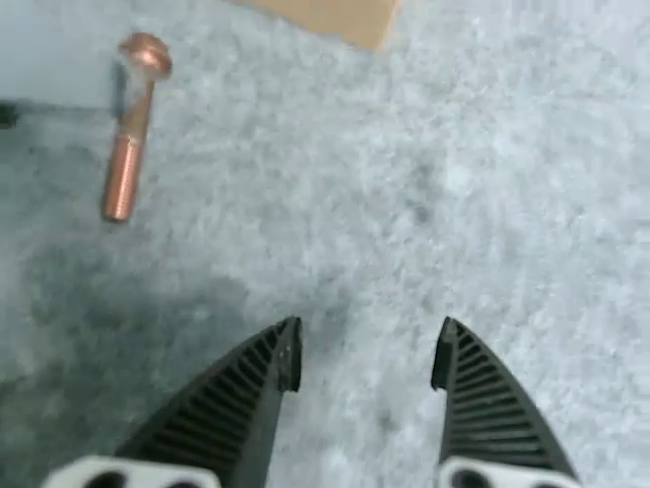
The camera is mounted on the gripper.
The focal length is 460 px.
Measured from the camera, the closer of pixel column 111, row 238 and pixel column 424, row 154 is pixel column 111, row 238.
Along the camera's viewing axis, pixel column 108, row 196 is 6 inches out.
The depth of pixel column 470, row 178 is 8 inches.
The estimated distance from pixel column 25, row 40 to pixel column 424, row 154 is 7 inches.
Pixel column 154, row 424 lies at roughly 3 inches from the camera.
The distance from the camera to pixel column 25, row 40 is 7 inches.
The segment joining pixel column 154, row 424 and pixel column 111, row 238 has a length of 4 inches.
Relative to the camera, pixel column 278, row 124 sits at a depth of 7 inches.
